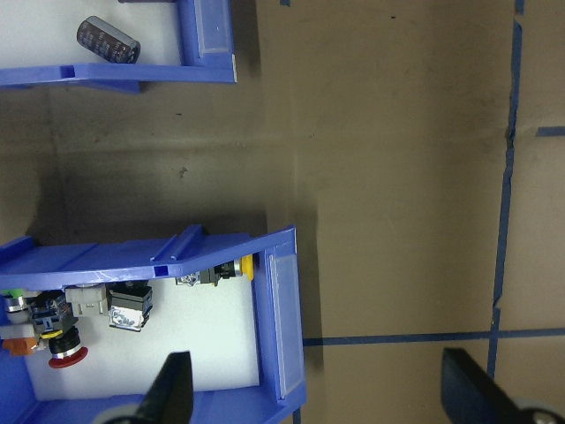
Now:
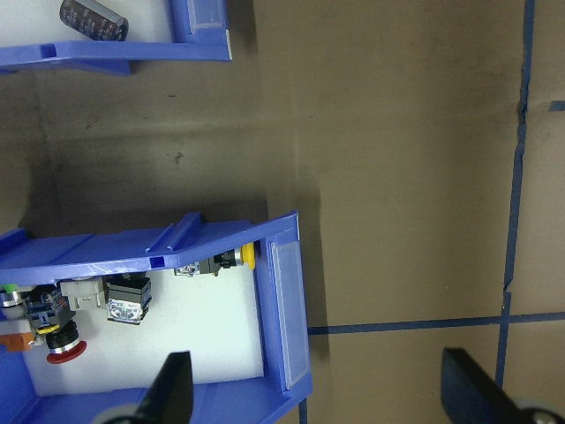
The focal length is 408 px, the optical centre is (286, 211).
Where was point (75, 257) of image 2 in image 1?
[82, 265]
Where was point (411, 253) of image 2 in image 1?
[404, 268]
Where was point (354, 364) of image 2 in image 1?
[347, 376]
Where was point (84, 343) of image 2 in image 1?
[85, 349]
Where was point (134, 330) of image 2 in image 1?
[134, 337]
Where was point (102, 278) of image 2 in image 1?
[106, 286]
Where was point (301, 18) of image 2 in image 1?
[303, 45]
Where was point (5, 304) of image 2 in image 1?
[11, 309]
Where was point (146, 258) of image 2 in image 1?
[151, 267]
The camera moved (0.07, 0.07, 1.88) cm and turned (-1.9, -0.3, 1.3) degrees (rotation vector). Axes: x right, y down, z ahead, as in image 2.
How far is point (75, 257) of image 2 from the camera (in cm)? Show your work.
In image 1: (82, 265)
Lens distortion: small
With the camera's turn undone = (82, 265) rotated by (1.9, 0.3, -1.3) degrees = (87, 256)
Shift in x = 87 − 75 = 12 px
Pixels from centre = 87 − 286 = -199 px
Depth = (focal length × move right − pixels from centre × move ahead) ÷ shift = (408 × 0.07 − (-199) × 1.88) ÷ 12 = (28.56 − (-374.12)) ÷ 12 = 402.68 ÷ 12 = 33.6 cm
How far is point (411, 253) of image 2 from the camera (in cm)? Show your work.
In image 1: (404, 268)
Lens distortion: small
With the camera's turn undone = (404, 268) rotated by (1.9, 0.3, -1.3) degrees = (407, 252)
Shift in x = 407 − 411 = -4 px, too small to triangulate
Depth ≈ 45.2 cm
